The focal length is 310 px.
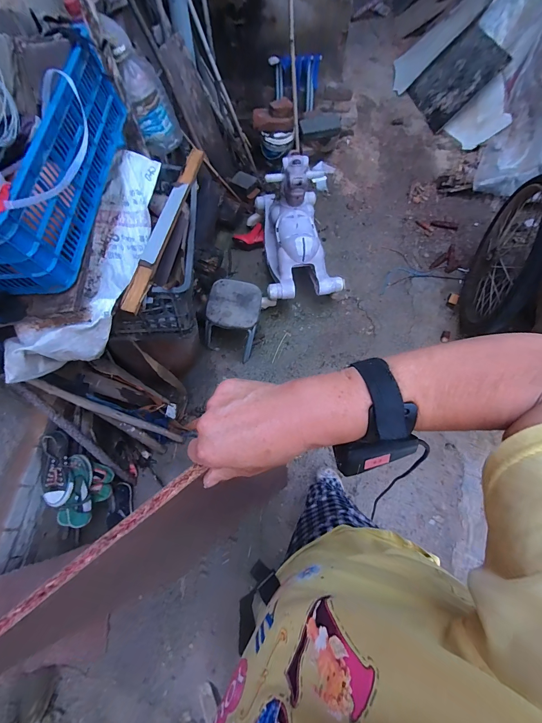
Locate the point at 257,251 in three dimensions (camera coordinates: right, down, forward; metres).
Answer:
(-0.074, -0.600, 1.684)

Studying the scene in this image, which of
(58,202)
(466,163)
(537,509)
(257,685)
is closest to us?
(537,509)

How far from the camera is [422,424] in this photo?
0.231 meters

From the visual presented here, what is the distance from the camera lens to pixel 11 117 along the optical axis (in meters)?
0.559

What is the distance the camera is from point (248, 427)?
0.796ft

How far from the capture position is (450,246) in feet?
5.658

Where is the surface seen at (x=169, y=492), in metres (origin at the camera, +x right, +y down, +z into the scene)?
(-0.090, 0.116, 0.273)

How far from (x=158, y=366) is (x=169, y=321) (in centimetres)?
36.6

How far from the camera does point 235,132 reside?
5.797 ft

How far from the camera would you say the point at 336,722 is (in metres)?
0.169

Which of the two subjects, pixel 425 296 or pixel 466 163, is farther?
pixel 466 163

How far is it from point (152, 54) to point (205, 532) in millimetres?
2027

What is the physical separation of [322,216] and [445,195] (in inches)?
29.45

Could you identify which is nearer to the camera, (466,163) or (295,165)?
(295,165)

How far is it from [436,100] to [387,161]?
0.588m

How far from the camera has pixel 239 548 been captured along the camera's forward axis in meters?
1.182

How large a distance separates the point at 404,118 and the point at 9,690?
329.4 cm

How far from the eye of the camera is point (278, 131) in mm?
1743

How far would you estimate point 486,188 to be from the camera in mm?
1810

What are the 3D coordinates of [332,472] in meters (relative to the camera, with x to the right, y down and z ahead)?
(0.244, 0.439, 1.219)

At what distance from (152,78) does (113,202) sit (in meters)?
0.642

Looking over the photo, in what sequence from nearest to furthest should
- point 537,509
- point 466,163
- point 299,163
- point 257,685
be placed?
point 537,509, point 257,685, point 299,163, point 466,163
